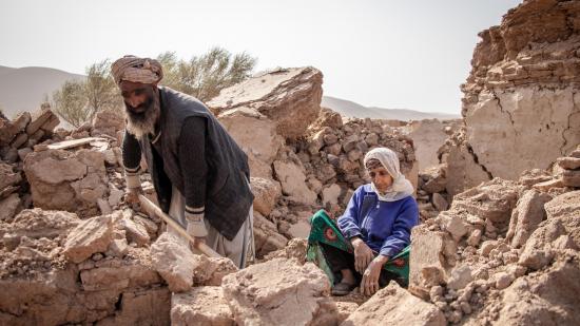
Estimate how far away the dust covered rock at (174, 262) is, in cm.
199.7
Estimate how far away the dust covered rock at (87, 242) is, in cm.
204.1
